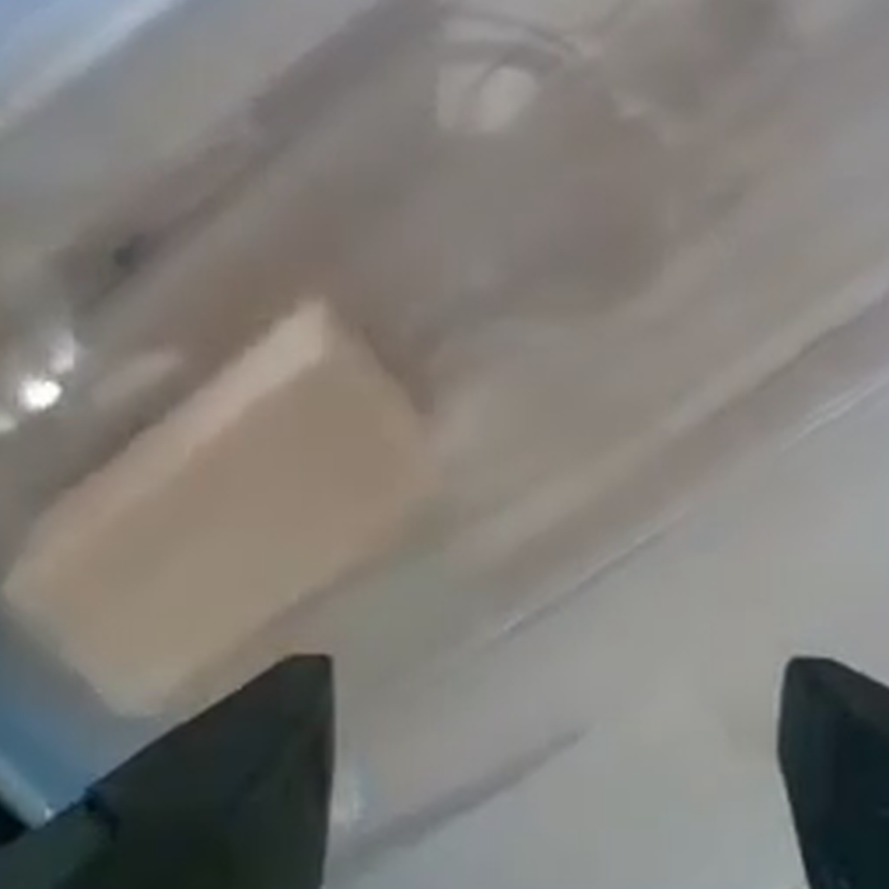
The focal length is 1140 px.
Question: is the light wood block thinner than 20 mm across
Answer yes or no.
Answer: no

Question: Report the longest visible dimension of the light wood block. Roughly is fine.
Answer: ~65 mm

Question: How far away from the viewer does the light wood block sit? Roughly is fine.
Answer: ~165 mm

